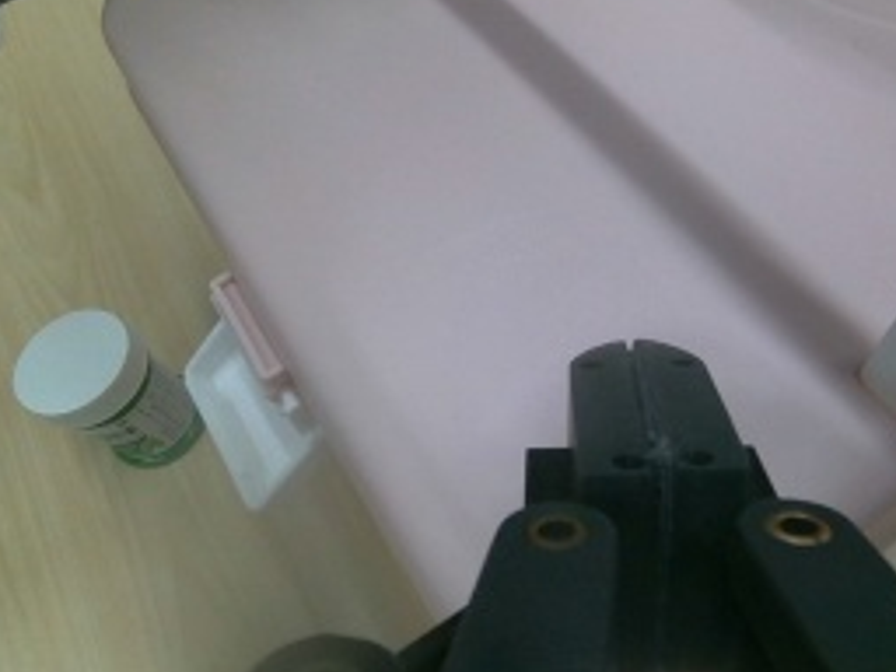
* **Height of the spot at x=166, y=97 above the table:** 152 millimetres.
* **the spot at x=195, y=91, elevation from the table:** 152 millimetres.
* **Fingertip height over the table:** 157 millimetres.
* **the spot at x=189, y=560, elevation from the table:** 0 millimetres.
